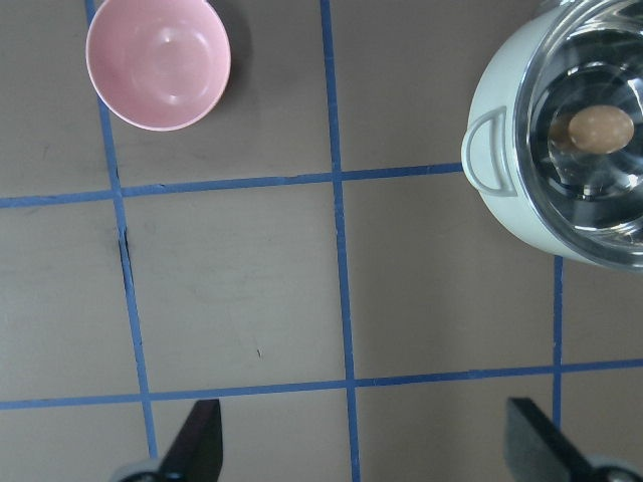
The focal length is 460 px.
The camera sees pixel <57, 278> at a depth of 52.1 centimetres.
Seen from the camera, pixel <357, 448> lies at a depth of 55.3 centimetres.
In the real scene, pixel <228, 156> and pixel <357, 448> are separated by 37.1 centimetres, point to point.
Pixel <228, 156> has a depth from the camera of 49.8 centimetres.
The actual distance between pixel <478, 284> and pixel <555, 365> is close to 13.4 centimetres.
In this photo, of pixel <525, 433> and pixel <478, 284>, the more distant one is pixel <478, 284>.
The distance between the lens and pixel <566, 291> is 52.1 centimetres.
